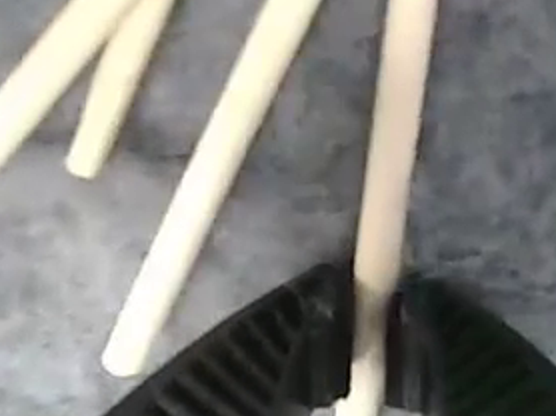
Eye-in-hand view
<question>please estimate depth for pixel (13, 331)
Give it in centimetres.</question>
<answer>13.5 cm.</answer>
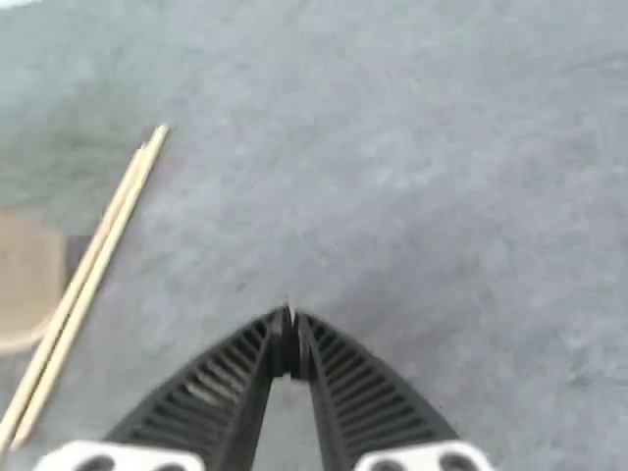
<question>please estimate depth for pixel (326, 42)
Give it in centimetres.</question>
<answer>32.2 cm.</answer>
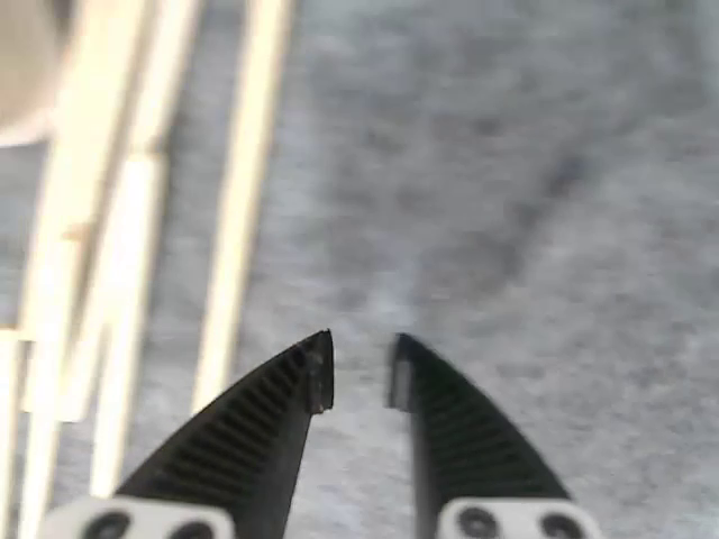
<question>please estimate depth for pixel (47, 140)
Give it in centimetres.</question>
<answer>11.7 cm.</answer>
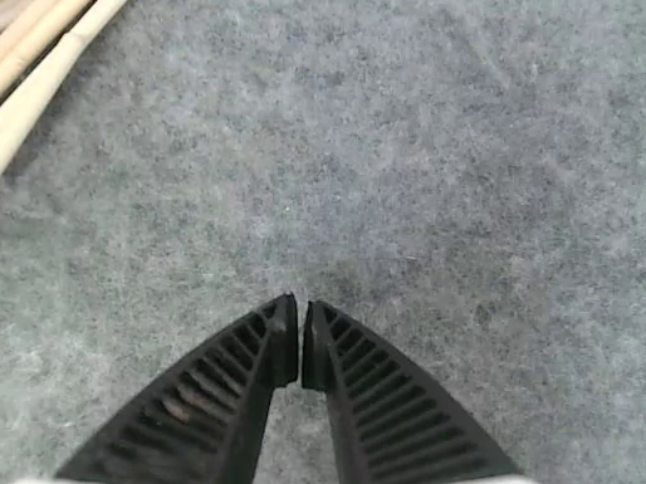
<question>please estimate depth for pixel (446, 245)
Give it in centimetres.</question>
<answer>16.2 cm.</answer>
